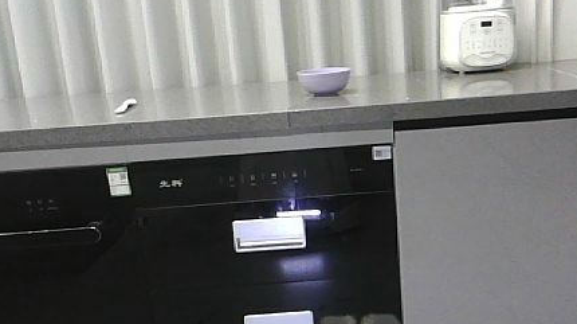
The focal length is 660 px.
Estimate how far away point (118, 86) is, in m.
2.049
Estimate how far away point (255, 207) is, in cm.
149.3
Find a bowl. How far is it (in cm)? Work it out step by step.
Location: (326, 81)
Edge pixels: (299, 81), (346, 81)
Size in the image = 346 − 299 = 47 px
Physical size ≈ 11.2 cm
Depth = focal length × physical size / size in the image = 660 × 11.2 / 47 = 157.3 cm
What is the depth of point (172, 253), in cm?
152.1
